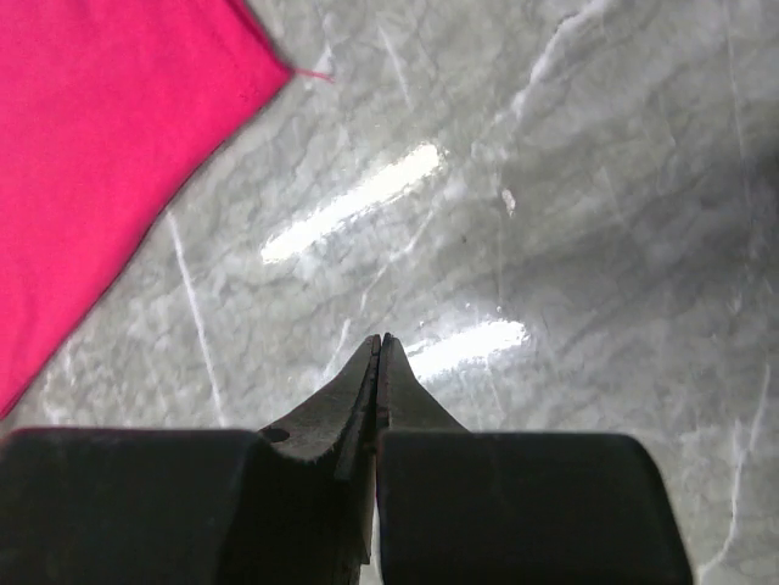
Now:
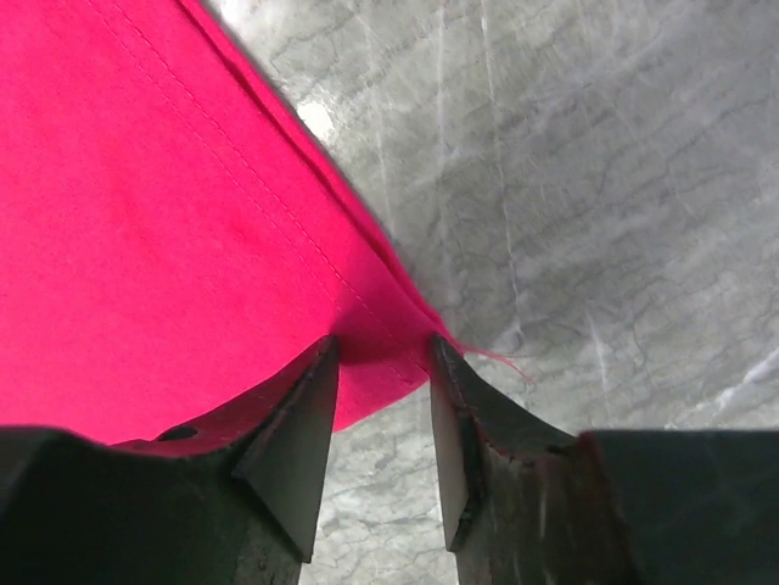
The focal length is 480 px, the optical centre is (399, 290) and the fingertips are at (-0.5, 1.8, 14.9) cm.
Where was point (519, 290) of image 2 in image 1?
[323, 13]
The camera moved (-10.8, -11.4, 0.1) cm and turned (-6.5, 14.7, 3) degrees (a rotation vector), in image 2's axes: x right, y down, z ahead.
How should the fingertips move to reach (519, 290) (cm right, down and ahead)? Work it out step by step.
Match in image 1: (323, 13)
Lens distortion: small
With the camera's turn undone = (323, 13) rotated by (6.5, -14.7, -3) degrees = (157, -86)
Parallax in y = -86 - 290 = -376 px
Pixels from centre = -86 - 290 = -376 px
Depth = (focal length * move down - pixels from centre * move ahead) / parallax = (480 * (-11.4) - (-376) * 0.1) / (-376) = (-5472 - (-37.6)) / (-376) = -5434.4 / (-376) = 14.5 cm
Right of the camera = (x - centre x) * depth / focal length = (519 - 399) * 14.5 / 480 = 3.6 cm
Down from the camera = (y - centre y) * depth / focal length = (290 - 290) * 14.5 / 480 = 0.0 cm
From the fingertips = (right, down, depth) - fingertips = (3.6, 0.0, 14.5) - (-0.5, 1.8, 14.9) = (4.1, -1.8, -0.4) cm
Would closing now pinch that exact spot? maybe
